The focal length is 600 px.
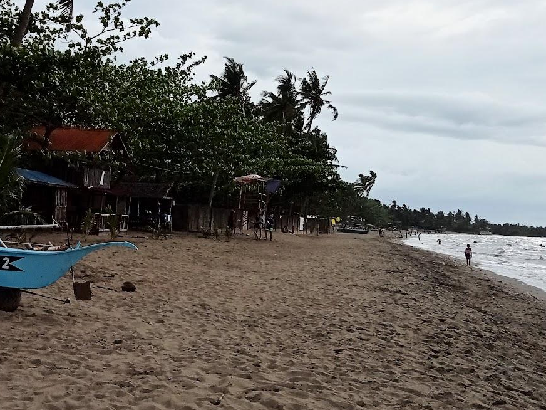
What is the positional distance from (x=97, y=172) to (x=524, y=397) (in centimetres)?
2103

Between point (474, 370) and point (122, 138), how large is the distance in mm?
20165

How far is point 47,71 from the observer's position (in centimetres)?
1640

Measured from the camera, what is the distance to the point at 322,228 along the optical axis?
64.9 m

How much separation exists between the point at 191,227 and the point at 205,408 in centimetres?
2740

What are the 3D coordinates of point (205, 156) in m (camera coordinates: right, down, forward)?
(-3.03, -2.18, 26.66)

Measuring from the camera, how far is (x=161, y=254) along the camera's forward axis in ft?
53.7

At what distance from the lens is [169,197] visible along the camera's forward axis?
28.4 meters

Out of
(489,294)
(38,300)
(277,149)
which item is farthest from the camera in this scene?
(277,149)

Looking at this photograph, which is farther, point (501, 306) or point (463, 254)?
point (463, 254)

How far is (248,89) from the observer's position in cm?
4093

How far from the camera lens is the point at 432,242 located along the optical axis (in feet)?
258

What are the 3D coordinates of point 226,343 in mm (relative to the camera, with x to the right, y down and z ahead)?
(-544, 1566, 6924)

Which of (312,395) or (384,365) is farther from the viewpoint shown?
(384,365)

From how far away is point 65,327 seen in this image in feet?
22.4

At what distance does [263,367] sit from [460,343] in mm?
3864

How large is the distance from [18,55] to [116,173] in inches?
446

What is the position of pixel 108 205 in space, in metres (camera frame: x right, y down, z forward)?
(-7.13, 0.04, 25.53)

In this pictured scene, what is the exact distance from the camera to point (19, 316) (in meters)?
7.09

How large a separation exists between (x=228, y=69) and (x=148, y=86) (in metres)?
17.6

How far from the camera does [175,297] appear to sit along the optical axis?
32.0 ft

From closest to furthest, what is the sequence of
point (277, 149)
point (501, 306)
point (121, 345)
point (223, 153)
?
point (121, 345) → point (501, 306) → point (223, 153) → point (277, 149)

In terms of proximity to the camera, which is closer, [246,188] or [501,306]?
[501,306]
